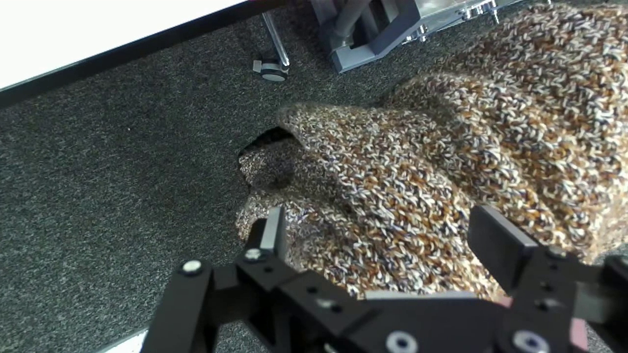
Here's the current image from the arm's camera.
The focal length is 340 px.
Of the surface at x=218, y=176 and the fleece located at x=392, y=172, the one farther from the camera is the surface at x=218, y=176.
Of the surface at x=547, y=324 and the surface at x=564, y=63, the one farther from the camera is the surface at x=564, y=63.
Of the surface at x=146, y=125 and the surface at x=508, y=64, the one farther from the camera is the surface at x=146, y=125.
